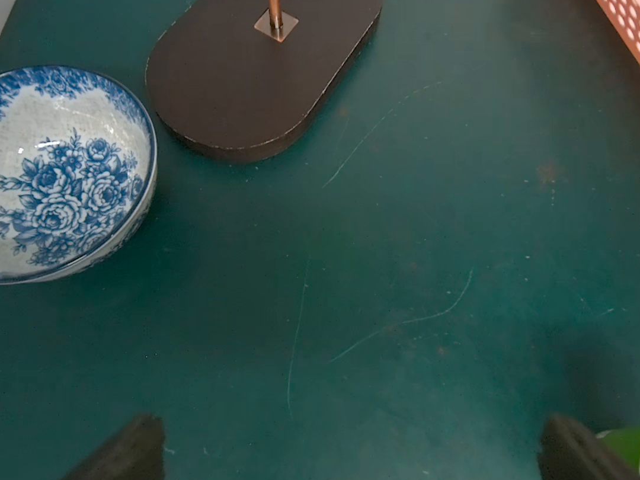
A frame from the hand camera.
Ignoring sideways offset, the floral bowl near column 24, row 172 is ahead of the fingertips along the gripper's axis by 16 centimetres.
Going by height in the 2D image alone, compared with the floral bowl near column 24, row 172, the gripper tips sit lower.
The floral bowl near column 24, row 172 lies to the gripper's left.
